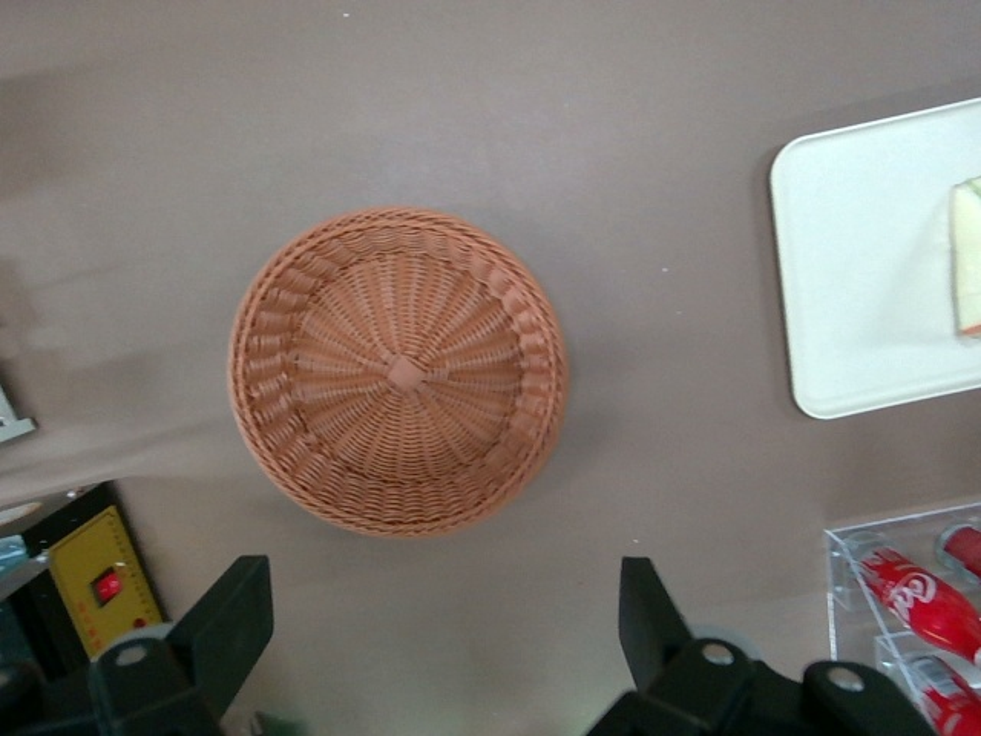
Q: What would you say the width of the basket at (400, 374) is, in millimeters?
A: about 289 mm
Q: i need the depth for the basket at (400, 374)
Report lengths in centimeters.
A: about 55.5 cm
